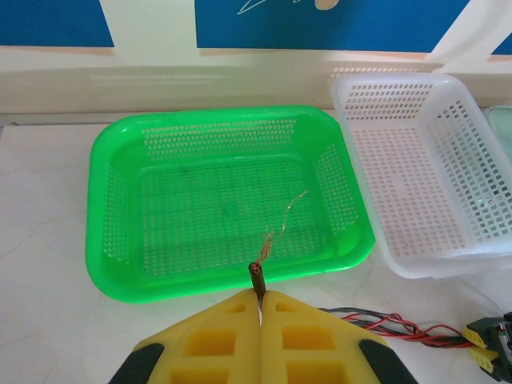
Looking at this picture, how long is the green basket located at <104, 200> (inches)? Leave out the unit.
14.4

